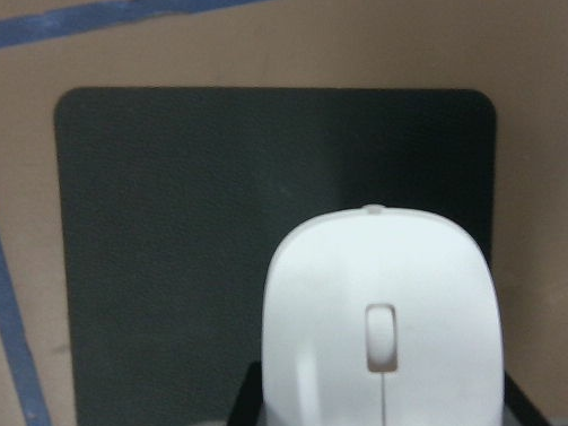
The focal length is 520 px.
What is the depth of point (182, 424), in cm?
20.9
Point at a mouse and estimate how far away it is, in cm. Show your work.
Position in the image: (384, 361)
Opposite edges: (262, 337), (500, 337)
Size in pixels = 500 - 262 = 238 px
True size ≈ 5.9 cm
Distance from the camera = focal length × true size / size in pixels = 520 × 5.9 / 238 = 12.9 cm
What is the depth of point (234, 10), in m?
0.19
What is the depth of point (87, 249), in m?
0.20
